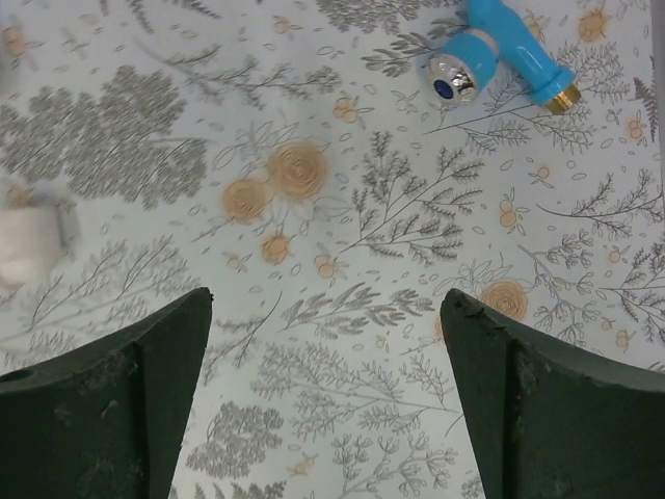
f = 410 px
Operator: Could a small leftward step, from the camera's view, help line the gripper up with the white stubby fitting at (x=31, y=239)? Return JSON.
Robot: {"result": "yes"}
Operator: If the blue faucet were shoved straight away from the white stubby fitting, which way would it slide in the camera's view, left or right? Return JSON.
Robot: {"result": "right"}
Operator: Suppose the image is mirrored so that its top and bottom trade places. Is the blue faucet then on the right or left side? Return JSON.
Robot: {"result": "right"}
